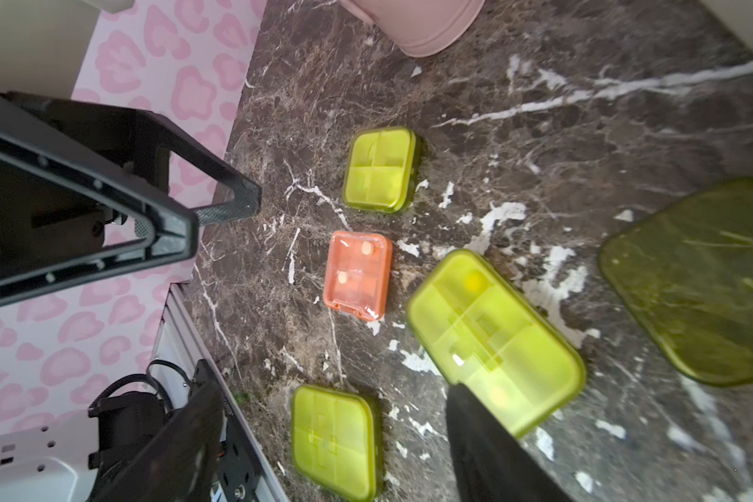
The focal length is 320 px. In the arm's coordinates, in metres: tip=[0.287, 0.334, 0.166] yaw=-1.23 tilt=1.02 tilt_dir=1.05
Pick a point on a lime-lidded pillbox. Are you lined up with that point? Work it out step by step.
Lime-lidded pillbox: at (494, 349)
Going straight down, the gripper lands at: (506, 354)
Error right in the picture ≈ -0.007 m
Error up in the picture ≈ 0.002 m
Picture right, in the arm's axes = (cos(yaw), sin(yaw)) = (cos(-1.23), sin(-1.23)) = (0.334, -0.942)
Picture up, in the arm's axes = (-sin(yaw), cos(yaw)) = (0.942, 0.334)
Move = error right * picture right + error up * picture up = -0.007 * (0.334, -0.942) + 0.002 * (0.942, 0.334) = (0.000, 0.007) m
Target = tip + move = (0.287, 0.334) + (0.000, 0.007) = (0.287, 0.341) m
Length of the move = sqrt(0.000^2 + 0.007^2) = 0.007 m
Lined up (within 0.02 m)? 0.007 < 0.02, so yes
